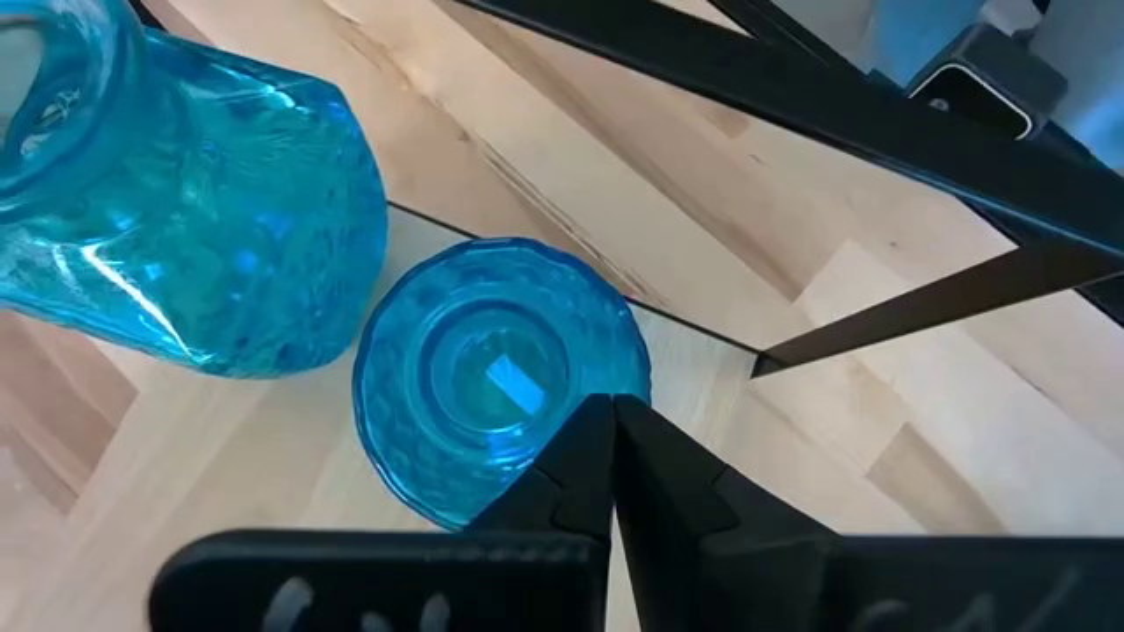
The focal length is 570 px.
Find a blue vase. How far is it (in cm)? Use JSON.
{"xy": [194, 199], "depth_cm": 10.9}
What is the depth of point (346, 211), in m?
0.142
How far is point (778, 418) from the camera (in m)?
0.246
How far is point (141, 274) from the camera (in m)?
0.108
